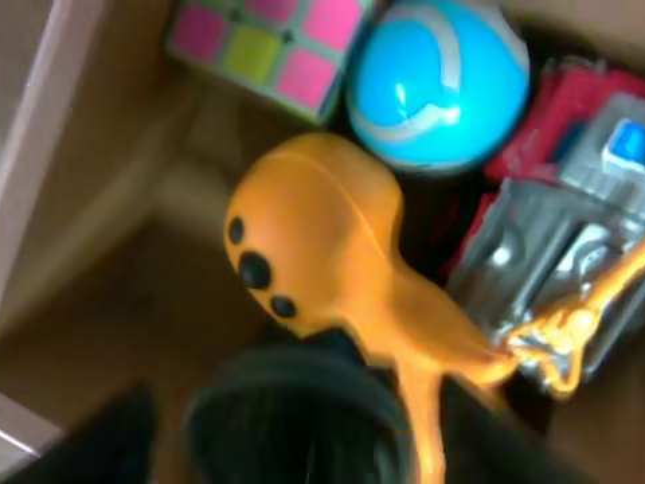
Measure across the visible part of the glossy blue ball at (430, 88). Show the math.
Physical size ~ 5.5 cm
Opposite edges: (347, 88), (527, 88)
Size in the image = 527 - 347 = 180 px
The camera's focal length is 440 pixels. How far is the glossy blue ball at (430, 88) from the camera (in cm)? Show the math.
Distance from the camera = focal length * physical size / size in the image = 440 * 5.5 / 180 = 13.4 cm
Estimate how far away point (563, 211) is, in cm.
12.2
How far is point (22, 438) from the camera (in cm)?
11.9
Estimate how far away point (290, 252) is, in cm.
13.6
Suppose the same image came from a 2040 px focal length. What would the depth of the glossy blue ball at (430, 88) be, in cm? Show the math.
Distance from the camera = focal length * physical size / size in the image = 2040 * 5.5 / 180 = 62.3 cm
